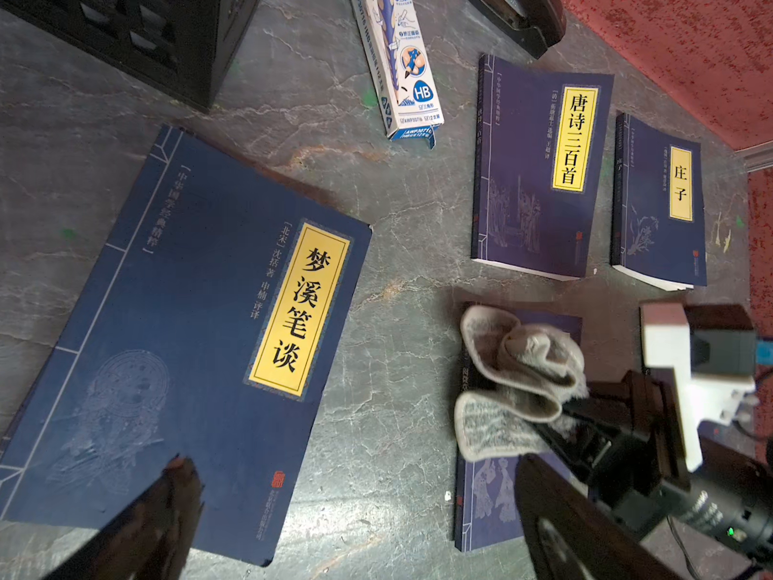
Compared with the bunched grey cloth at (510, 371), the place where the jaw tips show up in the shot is lower.
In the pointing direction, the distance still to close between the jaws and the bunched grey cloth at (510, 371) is 132 millimetres.
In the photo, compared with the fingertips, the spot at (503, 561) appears lower.
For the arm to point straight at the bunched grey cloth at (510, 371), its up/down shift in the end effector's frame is 77 millimetres down.
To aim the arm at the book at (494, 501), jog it 115 millimetres right and 186 millimetres down.
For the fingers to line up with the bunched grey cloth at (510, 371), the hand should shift 116 millimetres right.
